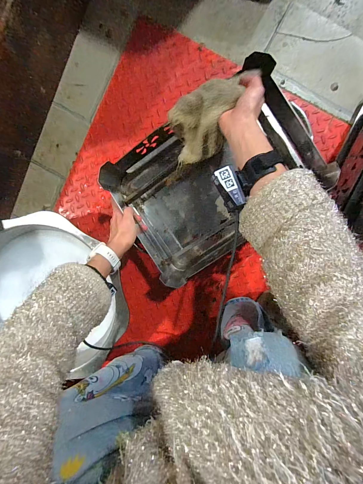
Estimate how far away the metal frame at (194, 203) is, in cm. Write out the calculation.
Opposite edges: (138, 237), (305, 128)
Actual size ≈ 43.3 cm
Size in pixels = √((305 − 138)² + (237 − 128)²) = 199 px
Focal length ≈ 240 px
Distance from the camera = focal length × actual size / size in pixels = 240 × 43.3 / 199 = 52.2 cm
